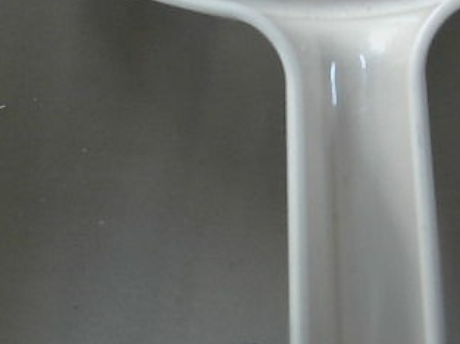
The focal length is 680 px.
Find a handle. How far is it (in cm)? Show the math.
Position in the image: (365, 296)
Opposite edges: (290, 255), (437, 250)
Apparent size = √((437 − 290)² + (255 − 250)²) = 147 px
True size ≈ 2.9 cm
Distance from the camera = focal length × true size ÷ apparent size = 680 × 2.9 ÷ 147 = 13.4 cm
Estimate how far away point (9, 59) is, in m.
0.22
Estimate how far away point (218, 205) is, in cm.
21.3
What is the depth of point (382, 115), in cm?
13.9
